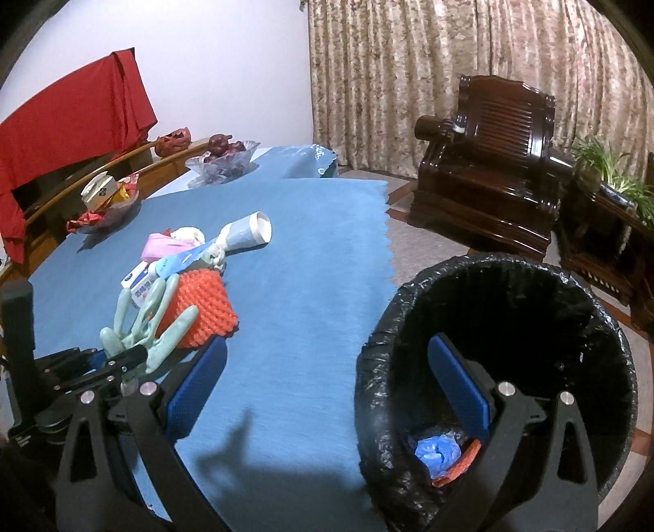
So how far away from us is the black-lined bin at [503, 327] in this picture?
About 28.2 centimetres.
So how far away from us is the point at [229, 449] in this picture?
About 15.7 centimetres.
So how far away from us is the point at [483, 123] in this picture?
About 122.6 centimetres.
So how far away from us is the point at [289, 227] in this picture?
About 43.3 centimetres.
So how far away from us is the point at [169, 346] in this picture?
About 20.7 centimetres.
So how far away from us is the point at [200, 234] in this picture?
About 36.1 centimetres.
